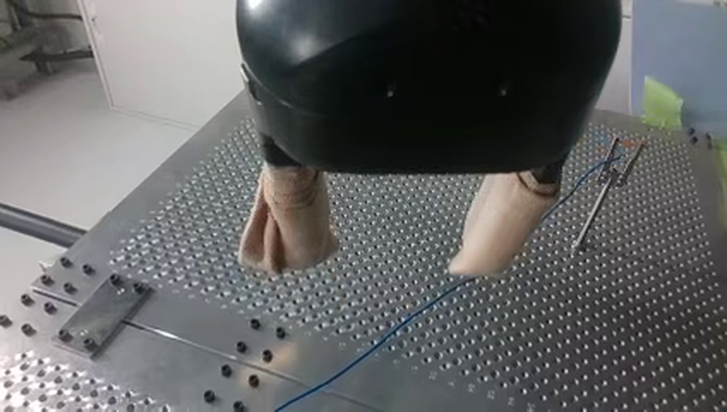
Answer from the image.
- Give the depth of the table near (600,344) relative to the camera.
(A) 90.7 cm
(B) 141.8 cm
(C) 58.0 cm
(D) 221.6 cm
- C
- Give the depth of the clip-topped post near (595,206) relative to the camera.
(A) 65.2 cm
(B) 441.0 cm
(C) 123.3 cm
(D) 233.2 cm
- A
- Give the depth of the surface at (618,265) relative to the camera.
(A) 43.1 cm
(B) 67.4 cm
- B
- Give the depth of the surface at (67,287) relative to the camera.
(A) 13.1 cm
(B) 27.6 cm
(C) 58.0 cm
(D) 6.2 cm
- C
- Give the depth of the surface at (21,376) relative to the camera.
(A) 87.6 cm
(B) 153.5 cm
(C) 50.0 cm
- C
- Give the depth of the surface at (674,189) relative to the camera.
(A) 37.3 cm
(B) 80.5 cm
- B
